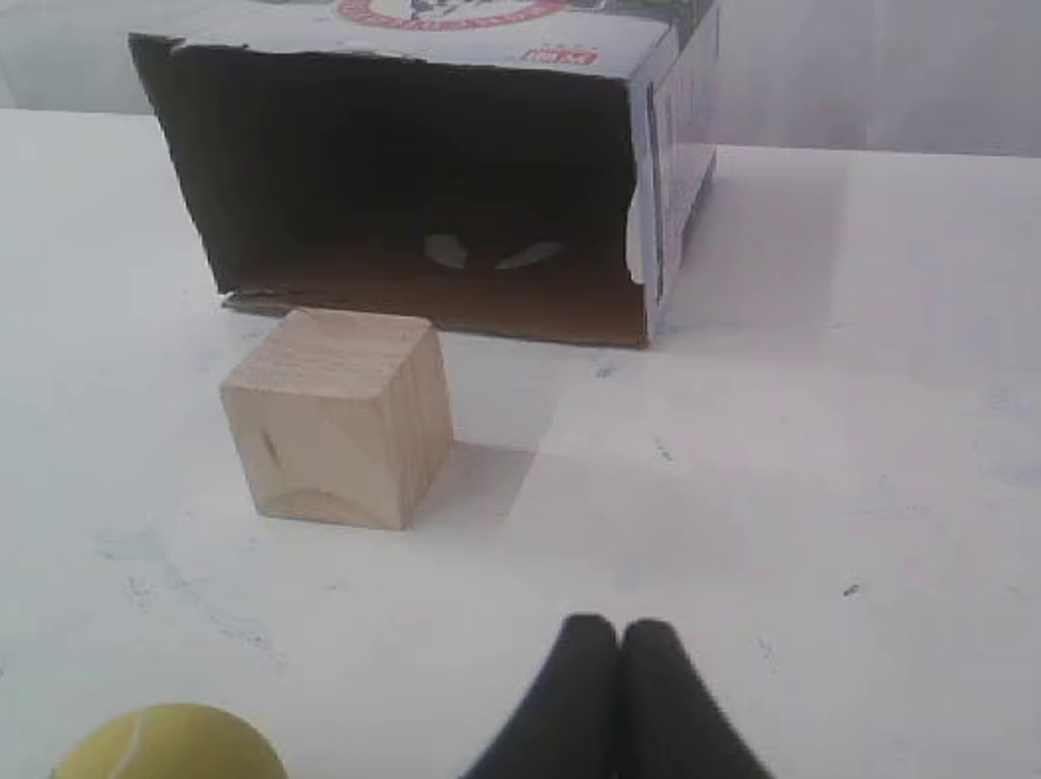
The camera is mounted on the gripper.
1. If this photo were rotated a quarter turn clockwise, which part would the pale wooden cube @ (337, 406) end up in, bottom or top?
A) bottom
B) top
B) top
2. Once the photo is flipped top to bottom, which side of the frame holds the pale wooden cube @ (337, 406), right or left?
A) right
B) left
B) left
